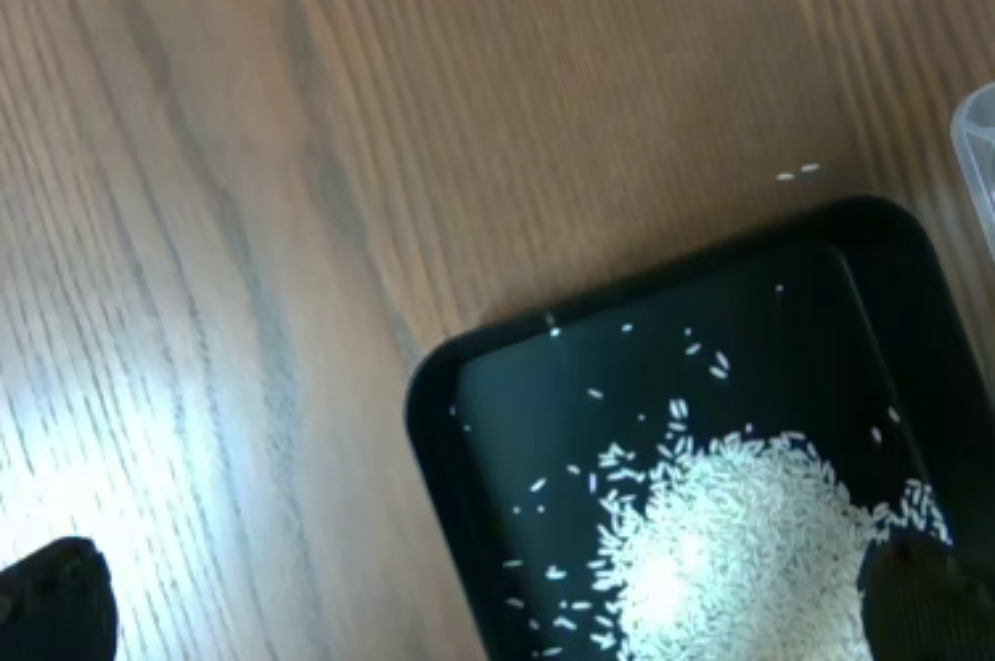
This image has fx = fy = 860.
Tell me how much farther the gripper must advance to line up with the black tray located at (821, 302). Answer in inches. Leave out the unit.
8.5
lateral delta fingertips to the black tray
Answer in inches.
right 5.0
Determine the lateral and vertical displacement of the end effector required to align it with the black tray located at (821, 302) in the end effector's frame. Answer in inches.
right 5.0, down 3.1
